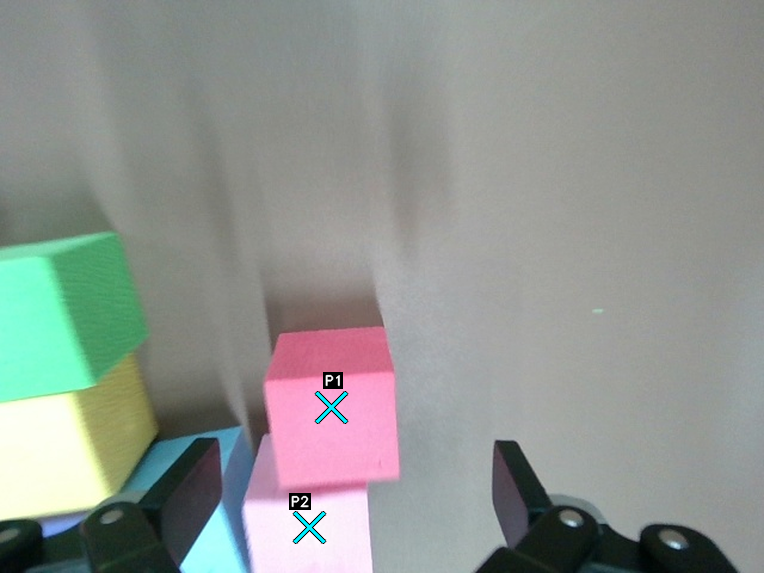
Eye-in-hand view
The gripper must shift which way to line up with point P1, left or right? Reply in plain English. In this image, point P1 sits on the gripper's left.
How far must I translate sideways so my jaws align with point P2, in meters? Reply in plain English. The left-right offset of point P2 with respect to the end effector is 0.026 m to the left.
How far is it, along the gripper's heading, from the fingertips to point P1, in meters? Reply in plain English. In the gripper's forward direction, the gap from the tips to point P1 measures 0.032 m.
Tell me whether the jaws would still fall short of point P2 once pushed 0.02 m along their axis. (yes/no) Yes
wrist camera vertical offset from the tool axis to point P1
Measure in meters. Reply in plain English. In the eye-in-hand camera, the up/down gap between the gripper's aim and point P1 is 0.010 m up.
